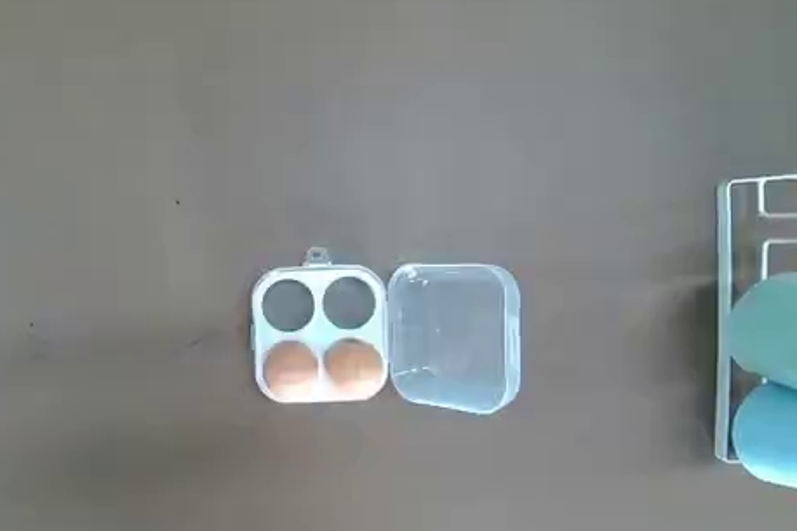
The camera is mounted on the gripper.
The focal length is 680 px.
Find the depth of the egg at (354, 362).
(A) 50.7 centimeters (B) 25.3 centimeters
A
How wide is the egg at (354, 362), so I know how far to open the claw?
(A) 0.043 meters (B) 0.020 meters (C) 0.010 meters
A
